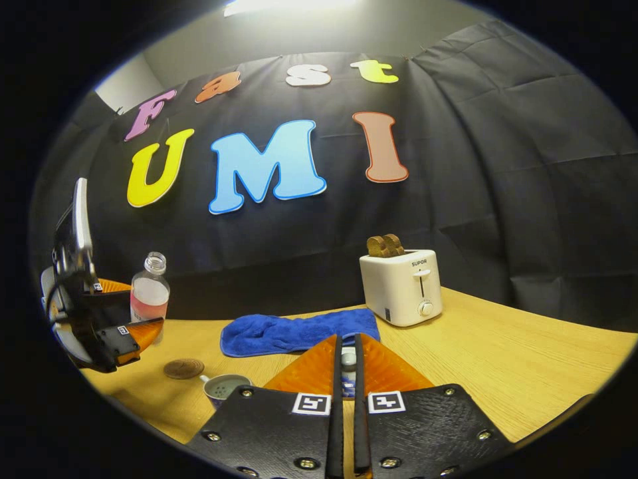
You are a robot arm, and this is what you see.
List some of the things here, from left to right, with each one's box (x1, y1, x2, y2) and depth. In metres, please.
blue letter M: [209, 120, 326, 215]; 0.639 m
blue cloth: [220, 308, 380, 357]; 0.411 m
brown letter I: [352, 112, 409, 182]; 0.699 m
white toaster: [360, 249, 443, 327]; 0.412 m

